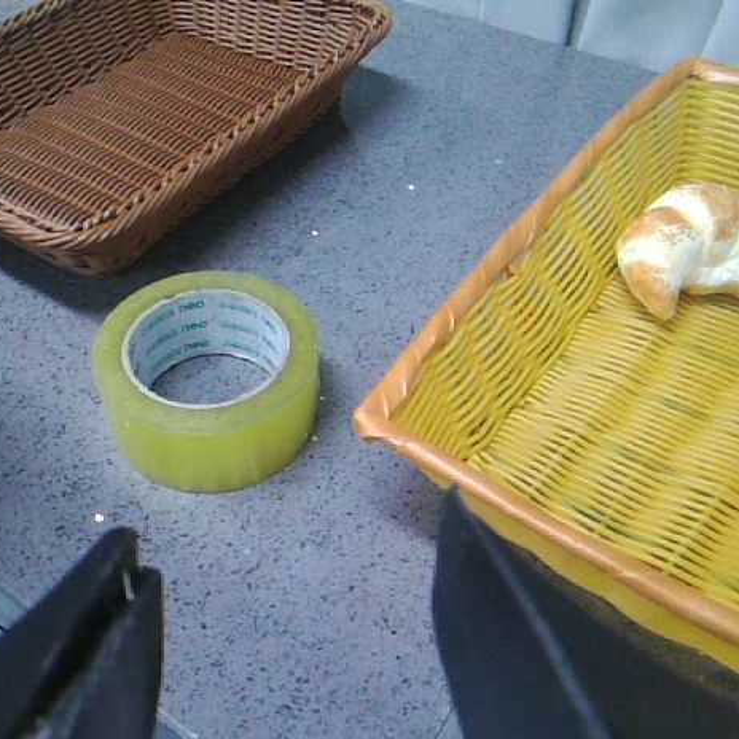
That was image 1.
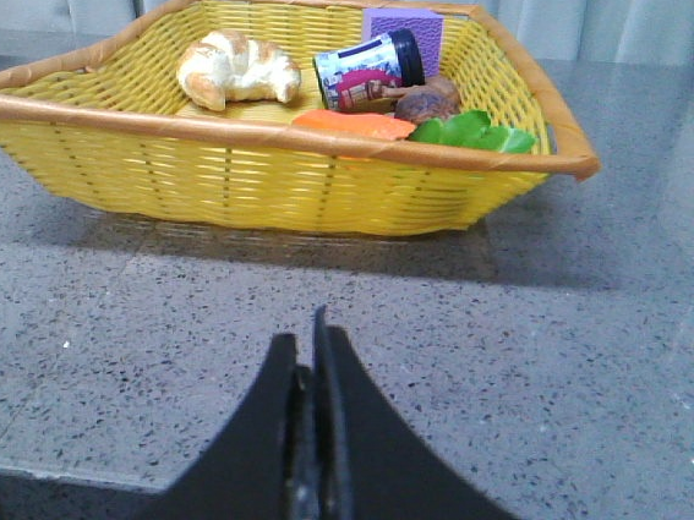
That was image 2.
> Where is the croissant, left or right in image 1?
right
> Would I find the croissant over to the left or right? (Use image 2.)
left
